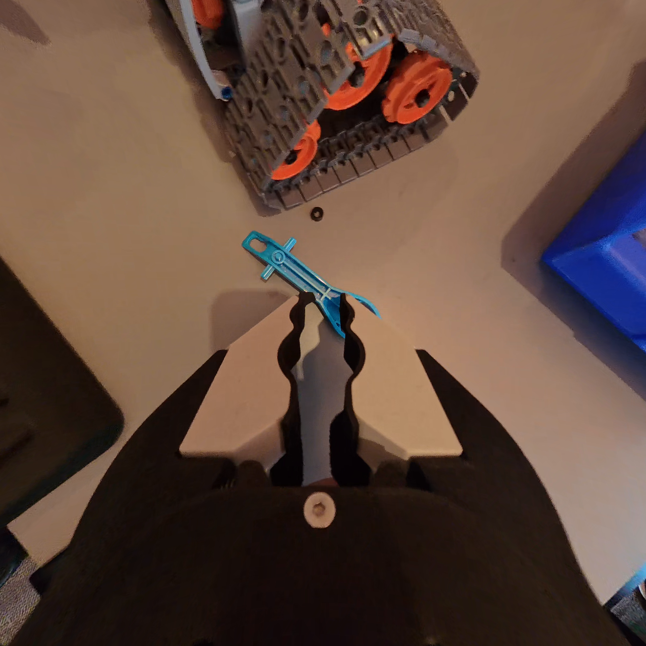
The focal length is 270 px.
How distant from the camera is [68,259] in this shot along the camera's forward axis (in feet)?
0.50

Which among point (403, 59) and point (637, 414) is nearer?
point (403, 59)

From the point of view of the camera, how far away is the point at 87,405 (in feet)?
0.46

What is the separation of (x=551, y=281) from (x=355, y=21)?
0.17m

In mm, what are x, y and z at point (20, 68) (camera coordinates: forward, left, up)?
(152, 170, 143)

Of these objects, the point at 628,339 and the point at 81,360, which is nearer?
the point at 81,360

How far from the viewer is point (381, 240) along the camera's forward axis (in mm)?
167

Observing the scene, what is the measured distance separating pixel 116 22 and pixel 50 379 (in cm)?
20.5

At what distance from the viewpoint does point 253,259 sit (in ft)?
0.53

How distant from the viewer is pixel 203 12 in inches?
4.24

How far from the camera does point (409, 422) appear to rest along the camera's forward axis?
70 millimetres

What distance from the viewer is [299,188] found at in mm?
161

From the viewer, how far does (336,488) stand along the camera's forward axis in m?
0.05

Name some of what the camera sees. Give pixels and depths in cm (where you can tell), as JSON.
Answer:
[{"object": "blue bin", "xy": [608, 258], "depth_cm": 12.2}, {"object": "small black ring", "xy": [316, 213]}]

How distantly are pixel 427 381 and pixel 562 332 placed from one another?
5.91 inches

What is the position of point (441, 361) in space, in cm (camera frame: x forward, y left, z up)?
(16.6, -7.3, -2.3)

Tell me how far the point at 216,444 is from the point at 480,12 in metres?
0.29
